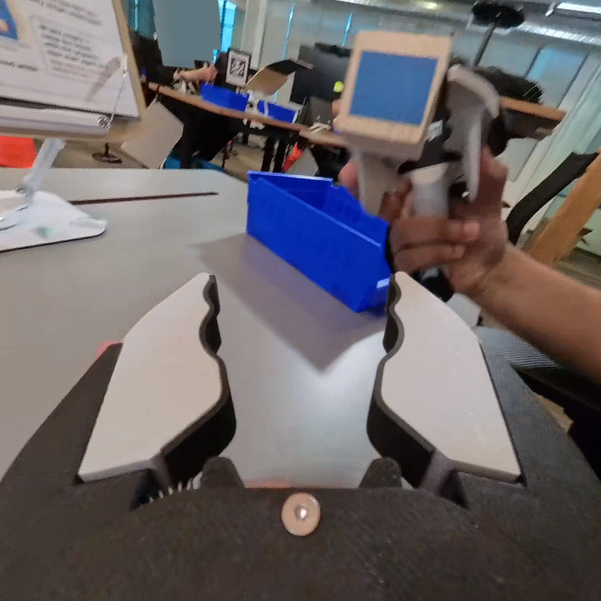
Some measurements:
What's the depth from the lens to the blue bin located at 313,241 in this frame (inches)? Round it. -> It's 18 in away.
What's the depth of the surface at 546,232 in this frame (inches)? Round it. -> It's 93 in away.
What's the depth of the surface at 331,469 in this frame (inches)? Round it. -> It's 9 in away.
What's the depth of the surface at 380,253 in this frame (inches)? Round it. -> It's 15 in away.
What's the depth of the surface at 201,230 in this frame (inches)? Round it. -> It's 21 in away.
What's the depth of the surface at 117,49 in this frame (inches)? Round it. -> It's 15 in away.
